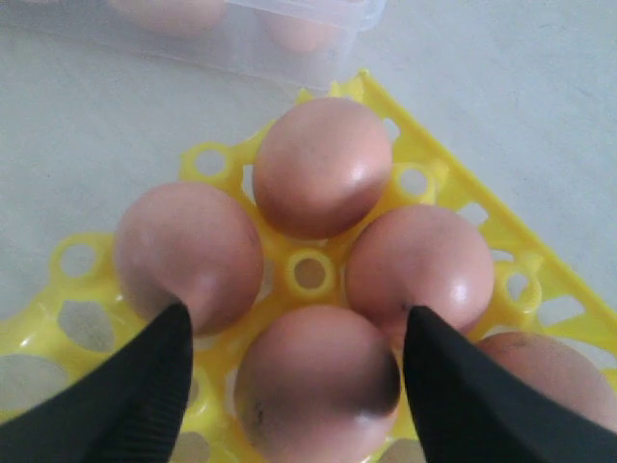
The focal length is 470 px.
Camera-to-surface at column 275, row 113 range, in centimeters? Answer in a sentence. Relative to the camera, the surface at column 275, row 113 sits at a depth of 21.0 cm.
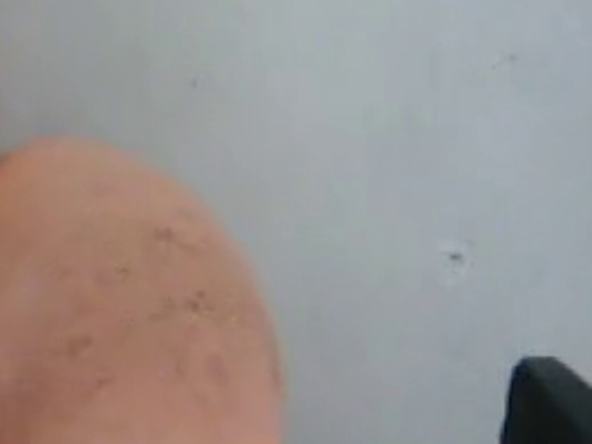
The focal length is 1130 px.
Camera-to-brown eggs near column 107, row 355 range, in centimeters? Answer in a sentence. Relative to the camera, the brown eggs near column 107, row 355 sit at a depth of 12.5 cm.
